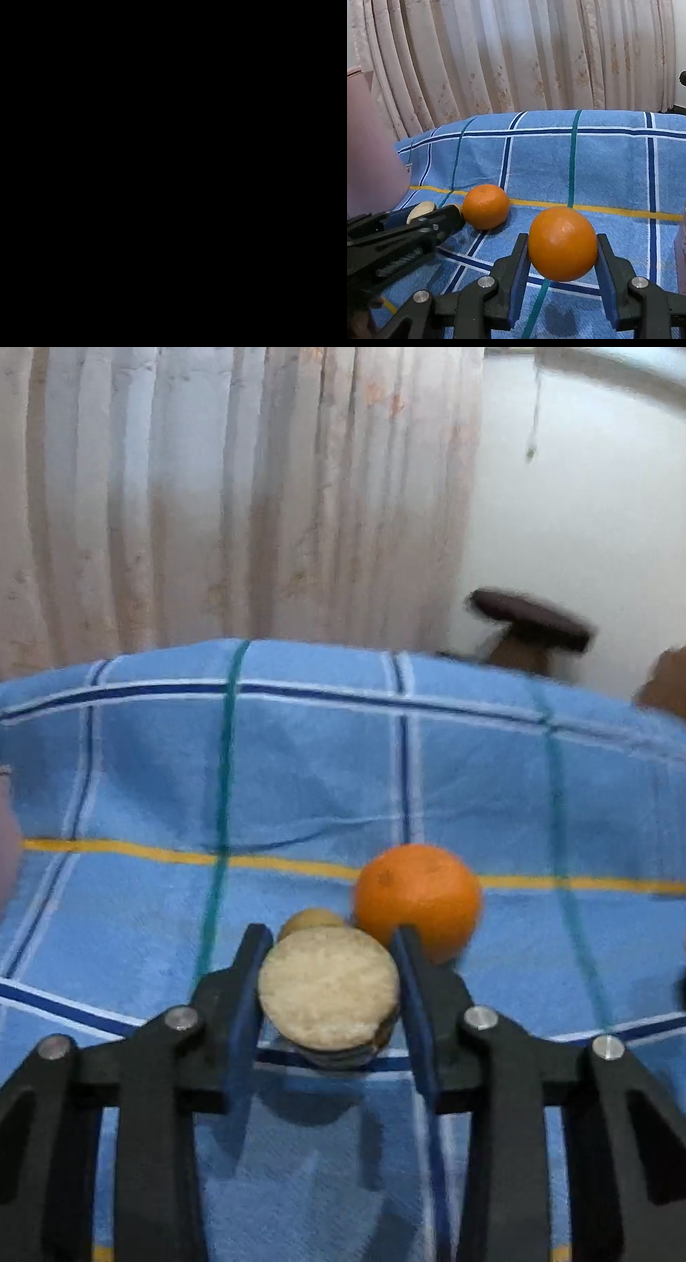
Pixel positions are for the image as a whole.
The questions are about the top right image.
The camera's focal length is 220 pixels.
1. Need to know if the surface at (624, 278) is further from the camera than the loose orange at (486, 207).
Nope
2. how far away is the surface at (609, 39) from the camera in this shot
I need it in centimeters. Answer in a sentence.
Seen from the camera, the surface at (609, 39) lies at a depth of 119.0 cm.
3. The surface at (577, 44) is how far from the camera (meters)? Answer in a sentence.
From the viewpoint of this photo, the surface at (577, 44) is 1.045 m away.
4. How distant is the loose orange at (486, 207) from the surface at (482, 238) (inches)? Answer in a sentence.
Between the surface at (482, 238) and the loose orange at (486, 207), the distance is 1.3 in.
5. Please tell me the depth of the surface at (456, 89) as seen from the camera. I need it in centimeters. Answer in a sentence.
The surface at (456, 89) lies at roughly 91.5 cm from the camera.
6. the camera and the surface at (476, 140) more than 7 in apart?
Yep
